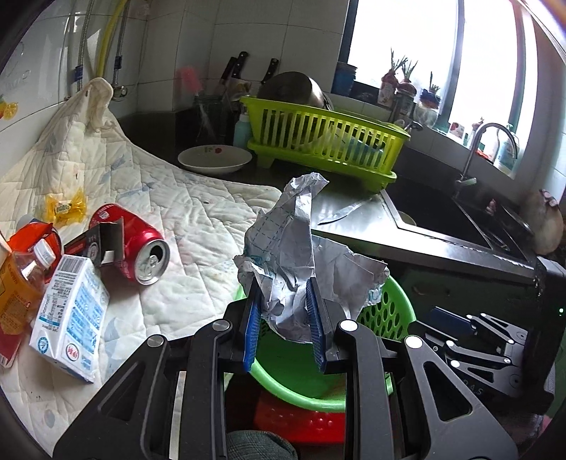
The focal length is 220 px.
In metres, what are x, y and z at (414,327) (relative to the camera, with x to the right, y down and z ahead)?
(0.119, 0.090, 0.160)

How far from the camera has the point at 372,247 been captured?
371 mm

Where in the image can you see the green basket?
(386, 315)

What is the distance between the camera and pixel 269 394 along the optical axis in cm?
35.0

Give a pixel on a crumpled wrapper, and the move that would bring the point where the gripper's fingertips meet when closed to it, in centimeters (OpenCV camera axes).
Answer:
(301, 255), offset (1.0, -1.9, -0.5)

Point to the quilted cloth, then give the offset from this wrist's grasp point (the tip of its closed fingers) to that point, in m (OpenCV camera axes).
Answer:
(198, 226), offset (-0.126, -0.037, 0.173)

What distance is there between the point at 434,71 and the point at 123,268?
111.4 centimetres

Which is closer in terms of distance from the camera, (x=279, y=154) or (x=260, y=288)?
(x=260, y=288)

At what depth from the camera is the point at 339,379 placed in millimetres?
374

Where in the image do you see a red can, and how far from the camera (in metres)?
[138,244], 0.178 metres

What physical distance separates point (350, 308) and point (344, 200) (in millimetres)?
346

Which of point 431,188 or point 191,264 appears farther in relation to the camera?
point 431,188

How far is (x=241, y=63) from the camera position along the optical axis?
61.7 centimetres

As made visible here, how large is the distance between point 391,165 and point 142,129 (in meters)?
0.77

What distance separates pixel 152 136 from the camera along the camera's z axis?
57.4cm

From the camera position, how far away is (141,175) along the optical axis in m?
0.38

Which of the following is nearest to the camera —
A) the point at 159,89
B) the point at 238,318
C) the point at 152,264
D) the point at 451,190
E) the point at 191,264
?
the point at 238,318

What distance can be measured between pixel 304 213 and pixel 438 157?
2.967 feet

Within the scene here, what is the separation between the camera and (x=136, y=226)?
19.2 centimetres

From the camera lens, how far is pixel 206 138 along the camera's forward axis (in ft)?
2.11

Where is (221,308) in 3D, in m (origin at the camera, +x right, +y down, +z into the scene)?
(-0.068, 0.085, 0.215)
